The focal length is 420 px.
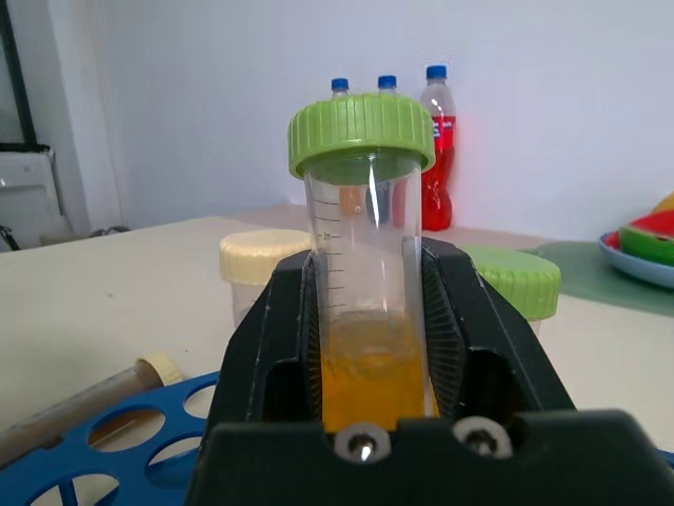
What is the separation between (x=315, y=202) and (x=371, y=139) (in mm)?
20

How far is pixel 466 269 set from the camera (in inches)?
3.40

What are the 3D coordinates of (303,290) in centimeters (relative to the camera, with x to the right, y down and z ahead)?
(-0.6, 0.8, 8.2)

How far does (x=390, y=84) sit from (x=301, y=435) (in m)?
0.689

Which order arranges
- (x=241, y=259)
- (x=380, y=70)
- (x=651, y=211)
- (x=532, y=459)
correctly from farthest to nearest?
1. (x=380, y=70)
2. (x=651, y=211)
3. (x=241, y=259)
4. (x=532, y=459)

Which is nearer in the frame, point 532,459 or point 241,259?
point 532,459

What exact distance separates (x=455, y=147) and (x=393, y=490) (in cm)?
67.4

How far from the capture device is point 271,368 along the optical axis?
6.4 cm

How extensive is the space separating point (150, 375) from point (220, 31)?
943 millimetres

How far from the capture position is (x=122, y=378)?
0.229 m

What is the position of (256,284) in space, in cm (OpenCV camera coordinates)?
(-2.4, 1.0, 12.9)

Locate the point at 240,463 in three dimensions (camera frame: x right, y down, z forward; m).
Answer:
(-0.012, 0.028, 0.054)

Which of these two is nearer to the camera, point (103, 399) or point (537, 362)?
point (537, 362)

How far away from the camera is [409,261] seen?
0.091 m

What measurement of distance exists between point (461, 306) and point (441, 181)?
0.624 meters

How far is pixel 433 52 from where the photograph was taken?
0.649m

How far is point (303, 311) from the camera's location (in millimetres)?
74

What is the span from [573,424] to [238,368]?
4.8cm

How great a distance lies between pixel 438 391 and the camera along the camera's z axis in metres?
0.080

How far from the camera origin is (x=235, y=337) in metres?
0.070

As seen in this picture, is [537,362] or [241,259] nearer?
[537,362]

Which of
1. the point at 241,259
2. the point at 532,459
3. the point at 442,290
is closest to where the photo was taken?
the point at 532,459

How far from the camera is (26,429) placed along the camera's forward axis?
0.618 feet
